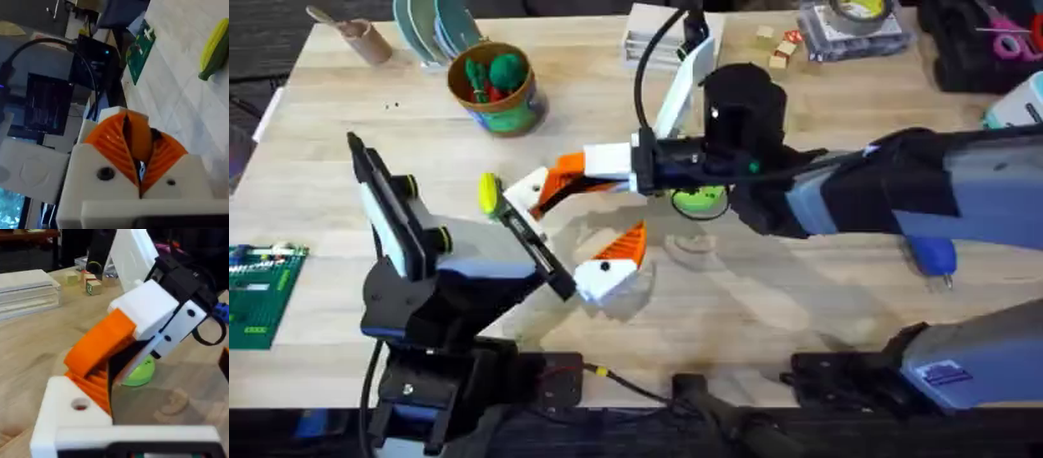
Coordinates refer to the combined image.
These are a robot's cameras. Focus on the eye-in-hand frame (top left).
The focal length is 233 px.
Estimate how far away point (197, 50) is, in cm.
41.9
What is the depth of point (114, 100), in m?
1.38
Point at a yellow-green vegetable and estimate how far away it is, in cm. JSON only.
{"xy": [217, 44], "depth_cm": 32.7}
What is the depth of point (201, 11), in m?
0.43
